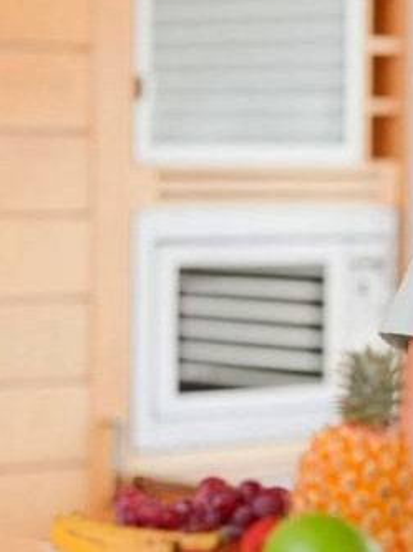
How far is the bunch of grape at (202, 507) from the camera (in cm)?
203.5
